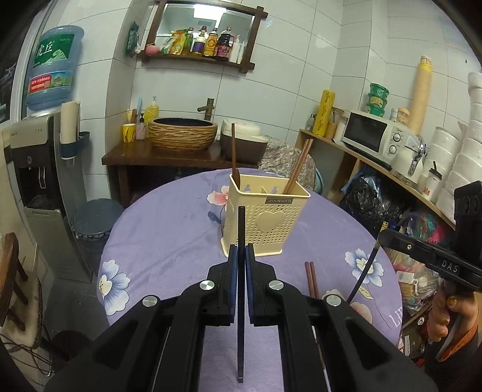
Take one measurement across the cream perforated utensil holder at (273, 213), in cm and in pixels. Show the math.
Real size: about 16.5 cm
Edge pixels: (260, 255), (270, 176)
Apparent size = sqrt((270 - 260)^2 + (255 - 176)^2) = 80 px
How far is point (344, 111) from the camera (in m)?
1.06
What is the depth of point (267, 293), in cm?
7.3
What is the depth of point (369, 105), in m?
0.85
